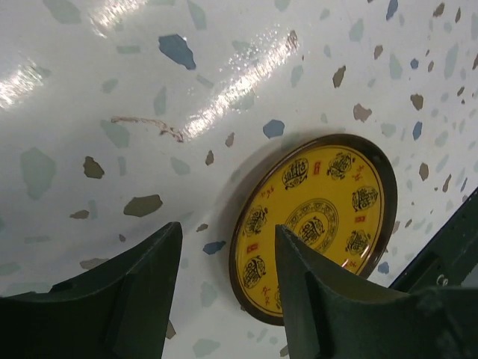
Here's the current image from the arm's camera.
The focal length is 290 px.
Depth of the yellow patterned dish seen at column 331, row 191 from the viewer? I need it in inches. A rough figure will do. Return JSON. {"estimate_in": 9}
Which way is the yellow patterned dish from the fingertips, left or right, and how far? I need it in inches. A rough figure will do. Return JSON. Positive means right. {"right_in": 3}
